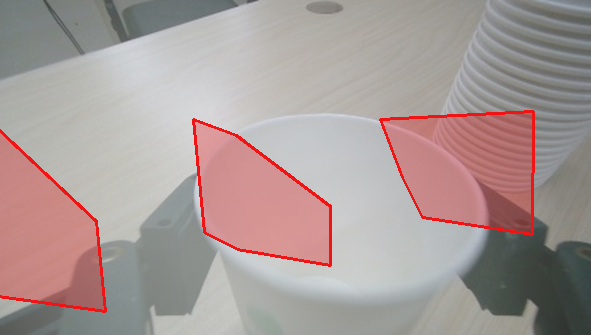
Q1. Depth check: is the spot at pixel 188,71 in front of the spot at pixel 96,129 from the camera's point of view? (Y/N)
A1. N.

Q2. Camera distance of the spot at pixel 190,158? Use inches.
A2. 8.0 in.

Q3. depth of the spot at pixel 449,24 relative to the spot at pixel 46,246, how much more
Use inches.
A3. 7.7 in.

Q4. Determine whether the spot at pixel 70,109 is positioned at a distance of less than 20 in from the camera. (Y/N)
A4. Y.

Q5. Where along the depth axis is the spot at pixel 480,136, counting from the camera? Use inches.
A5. 6.6 in.

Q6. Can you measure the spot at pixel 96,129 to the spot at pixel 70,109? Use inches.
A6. 1.7 in.

